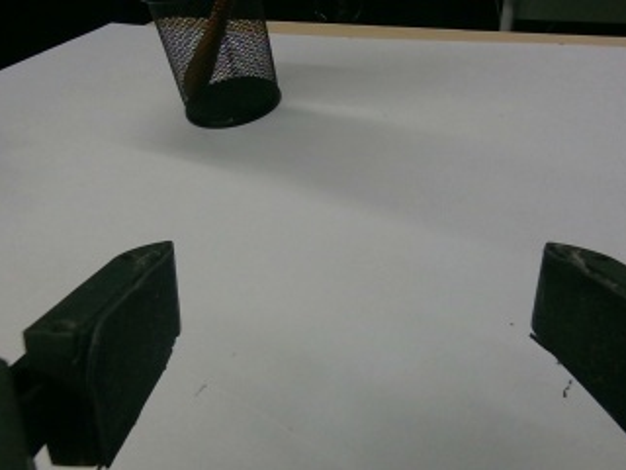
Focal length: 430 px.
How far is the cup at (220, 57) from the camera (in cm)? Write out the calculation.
Actual size ≈ 7.6 cm
Endpoints: (170, 67), (270, 49)
Apparent size = √((270 - 170)² + (67 - 49)²) = 102 px
Depth = focal length × actual size / apparent size = 430 × 7.6 / 102 = 32.0 cm
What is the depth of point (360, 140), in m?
0.297
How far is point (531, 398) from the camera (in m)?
0.153
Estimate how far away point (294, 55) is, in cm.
43.3
